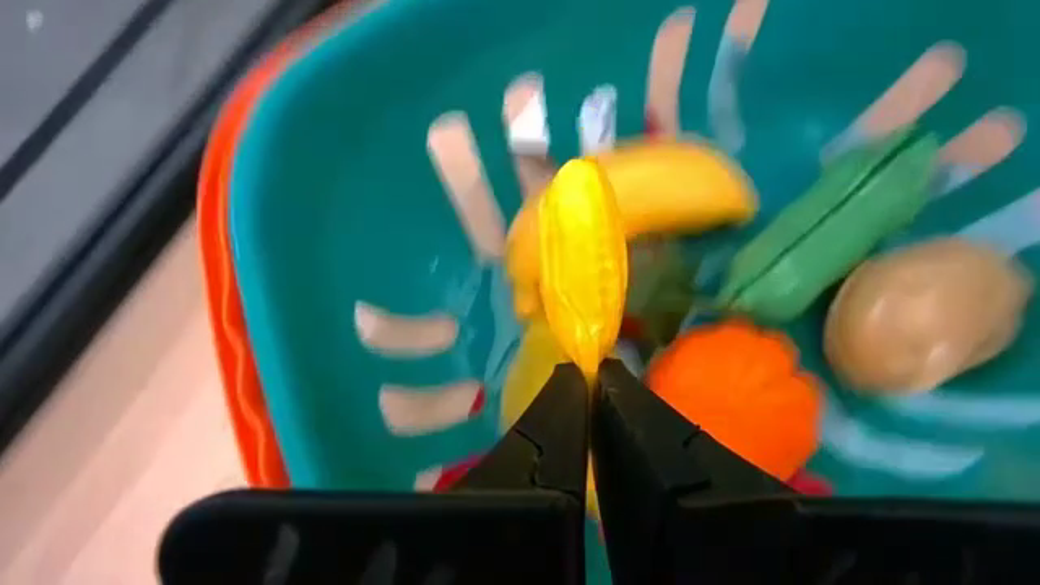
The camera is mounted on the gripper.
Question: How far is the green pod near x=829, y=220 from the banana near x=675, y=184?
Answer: 5.4 centimeters.

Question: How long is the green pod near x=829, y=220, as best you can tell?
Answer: 9.2 centimeters.

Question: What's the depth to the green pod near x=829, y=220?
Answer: 17.5 centimeters.

